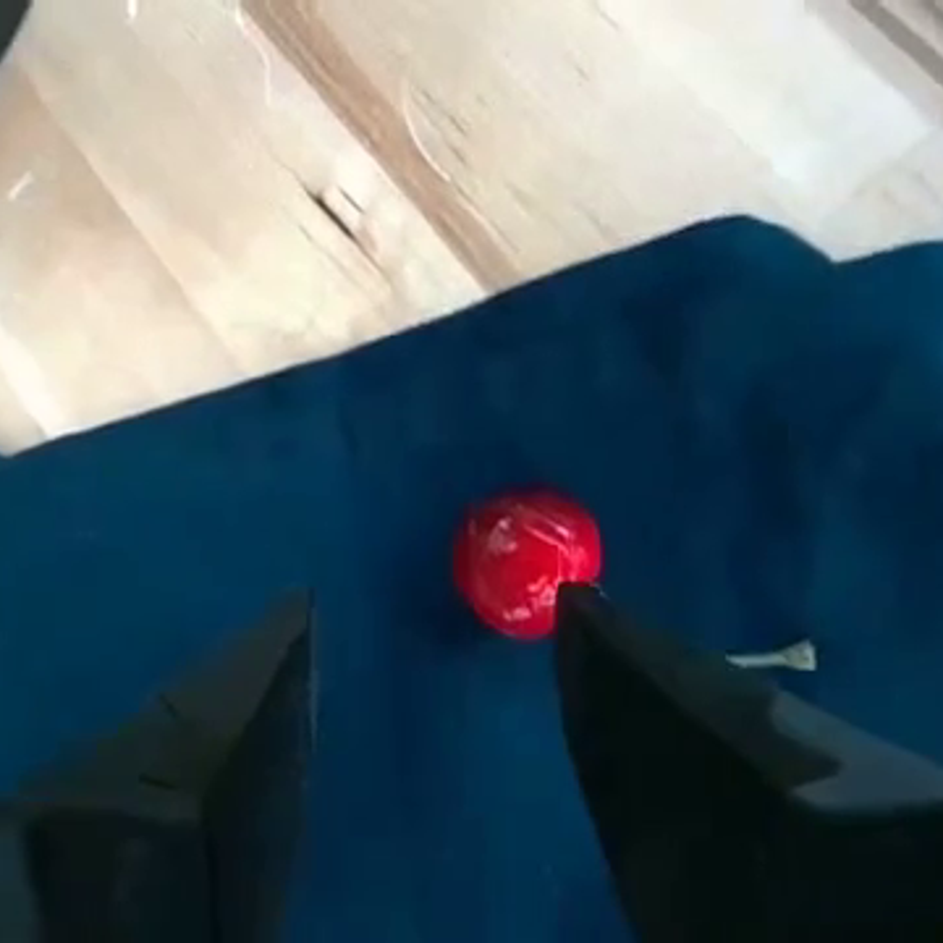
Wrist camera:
Operator: How far must I push the gripper forward so the fingertips line up with the small round red berry?
Robot: 0.017 m
Operator: My fingers vs the small round red berry: how far apart, left to right?
Robot: Right by 0.013 m
